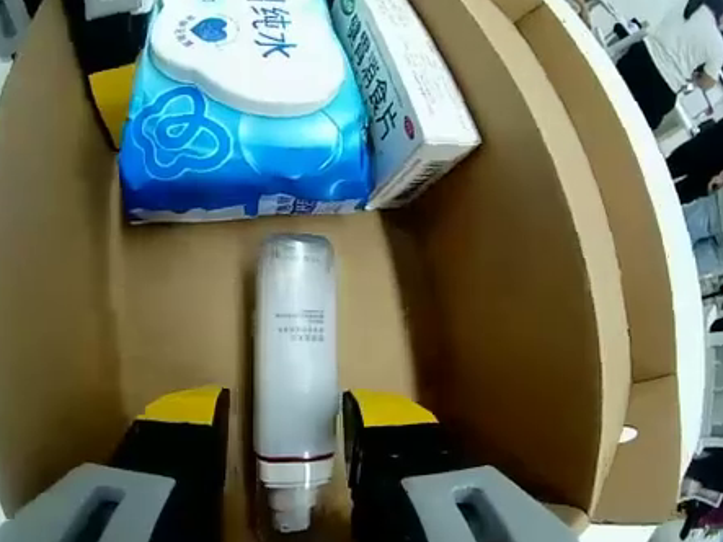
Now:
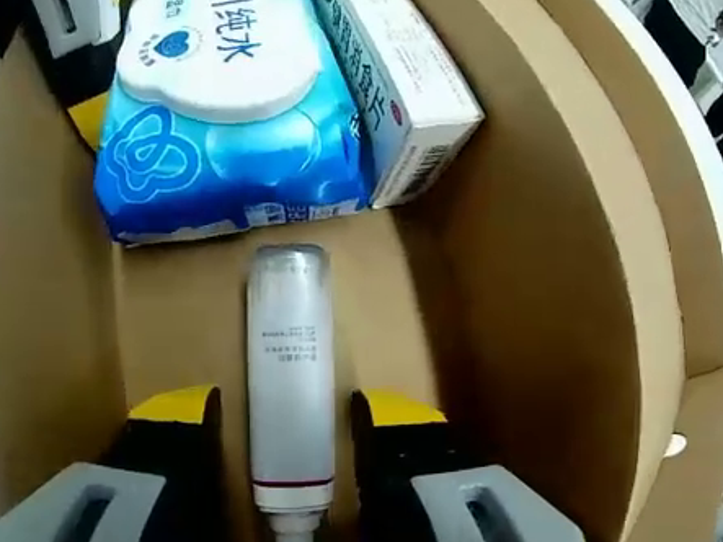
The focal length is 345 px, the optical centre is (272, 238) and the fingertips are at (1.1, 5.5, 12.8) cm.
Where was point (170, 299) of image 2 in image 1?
[173, 278]
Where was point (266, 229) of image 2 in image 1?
[272, 218]
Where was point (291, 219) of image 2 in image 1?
[296, 211]
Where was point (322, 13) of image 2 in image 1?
[337, 24]
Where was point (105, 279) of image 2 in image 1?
[108, 254]
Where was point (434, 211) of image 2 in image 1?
[419, 218]
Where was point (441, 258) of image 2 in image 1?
[423, 262]
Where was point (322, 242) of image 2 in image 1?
[327, 235]
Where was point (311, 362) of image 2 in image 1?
[319, 342]
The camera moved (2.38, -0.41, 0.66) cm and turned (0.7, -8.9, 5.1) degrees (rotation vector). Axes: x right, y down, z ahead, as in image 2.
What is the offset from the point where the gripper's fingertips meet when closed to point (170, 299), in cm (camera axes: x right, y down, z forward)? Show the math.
Same point in image 1: (173, 278)
Lens distortion: small
Without the rotation = (173, 278) rotated by (-0.7, 8.9, -5.1) degrees = (233, 287)
Parallax in x = 233 − 170 = 63 px
Pixels from centre = 233 − 272 = -39 px
Depth = (focal length × move right − pixels from centre × move ahead) / parallax = (345 × 2.38 − (-39) × 0.66) / 63 = (821.1 − (-25.74)) / 63 = 846.84 / 63 = 13.4 cm
Right of the camera ≈ -4.1 cm
Down from the camera ≈ 2.5 cm
Offset = (right, down, depth) − fingertips = (-4.1, 2.5, 13.4) − (1.1, 5.5, 12.8) = (-5.2, -3.0, 0.6) cm
Is that point where the fingertips would close? no
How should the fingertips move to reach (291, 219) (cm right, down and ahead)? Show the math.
Same point in image 1: (296, 211)
Lens distortion: small
Without the rotation = (296, 211) rotated by (-0.7, 8.9, -5.1) degrees = (348, 210)
Parallax in x = 348 − 291 = 57 px
Pixels from centre = 348 − 272 = 76 px
Depth = (focal length × move right − pixels from centre × move ahead) / parallax = (345 × 2.38 − 76 × 0.66) / 57 = (821.1 − 50.16) / 57 = 770.94 / 57 = 13.5 cm
Right of the camera = (x − centre x) × depth / focal length = (291 − 272) × 13.5 / 345 = 0.7 cm
Down from the camera = (y − centre y) × depth / focal length = (219 − 238) × 13.5 / 345 = -0.7 cm
Offset = (right, down, depth) − fingertips = (0.7, -0.7, 13.5) − (1.1, 5.5, 12.8) = (-0.4, -6.2, 0.7) cm
Is that point where the fingertips would close? no
